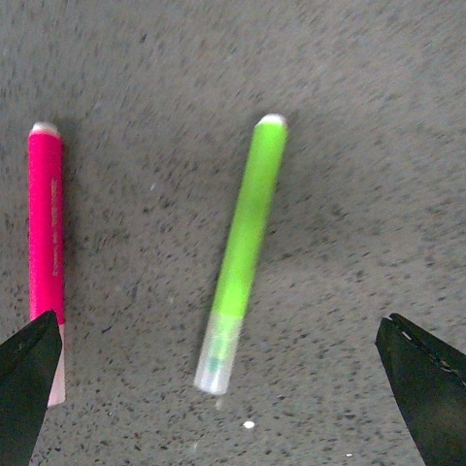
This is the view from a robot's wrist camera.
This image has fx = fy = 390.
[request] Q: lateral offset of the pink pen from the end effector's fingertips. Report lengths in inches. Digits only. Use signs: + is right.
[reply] -2.9
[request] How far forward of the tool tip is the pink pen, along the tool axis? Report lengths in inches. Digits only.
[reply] 4.2
